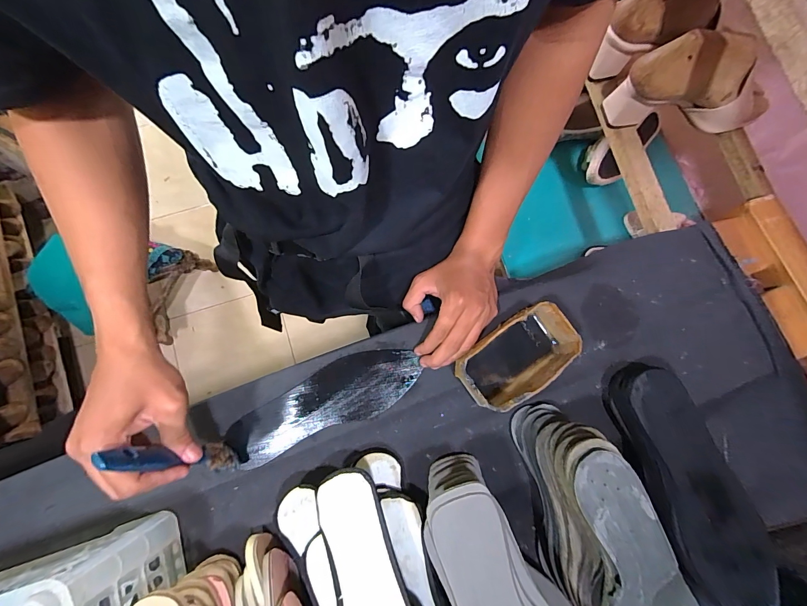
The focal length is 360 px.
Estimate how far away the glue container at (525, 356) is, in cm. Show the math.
Edges: (470, 395), (568, 320)
True size ~ 14.3 cm
Size in the image = sqrt((568 - 470)**2 + (395 - 320)**2) = 123 px
Depth = focal length * true size / size in the image = 360 * 14.3 / 123 = 41.9 cm
